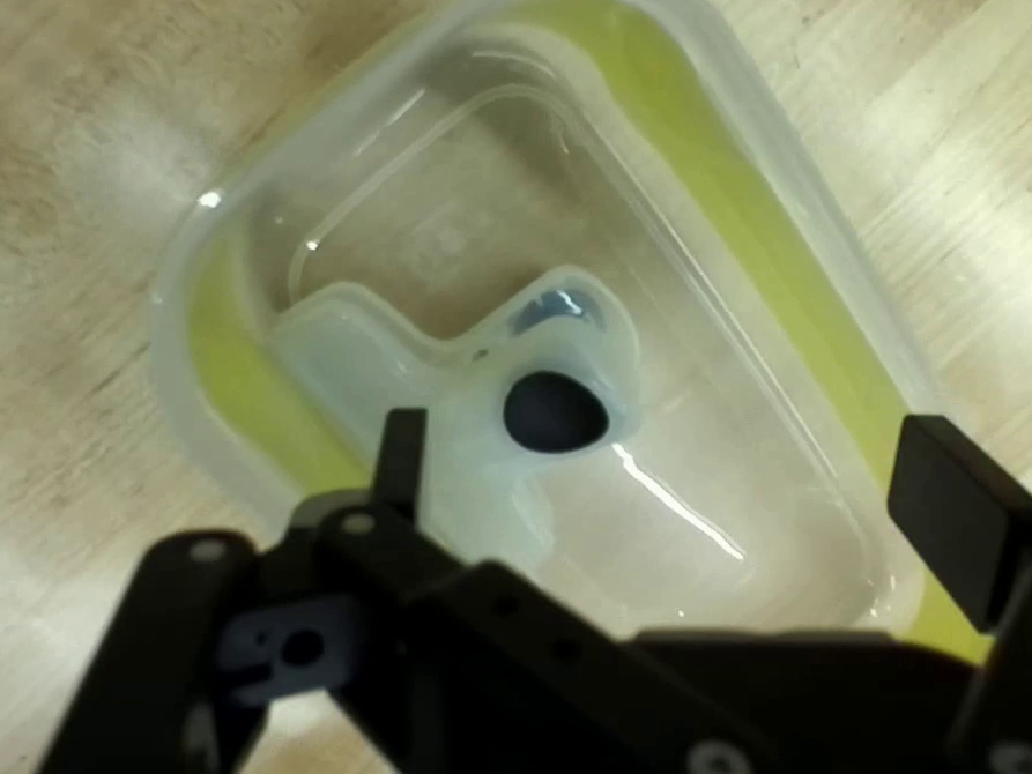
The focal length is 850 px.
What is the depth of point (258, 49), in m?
0.185
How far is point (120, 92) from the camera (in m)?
0.182
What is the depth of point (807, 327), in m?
0.230
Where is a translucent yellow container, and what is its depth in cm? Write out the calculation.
Position in the image: (541, 209)
Edges: (160, 270), (892, 309)
Apparent size = sqrt((892 - 160)^2 + (309 - 270)^2) = 733 px
Physical size ≈ 19.0 cm
Depth = focal length * physical size / apparent size = 850 * 19.0 / 733 = 22.0 cm
